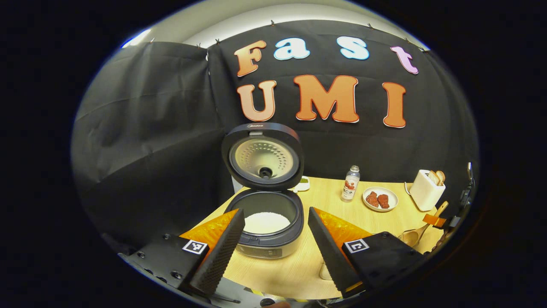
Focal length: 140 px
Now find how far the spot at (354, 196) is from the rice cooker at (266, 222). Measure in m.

0.463 m

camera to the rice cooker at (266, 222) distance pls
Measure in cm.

44.1 cm

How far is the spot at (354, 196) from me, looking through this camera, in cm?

57.4 cm

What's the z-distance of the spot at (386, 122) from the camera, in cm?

55.1 cm

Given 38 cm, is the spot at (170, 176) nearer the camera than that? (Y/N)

N

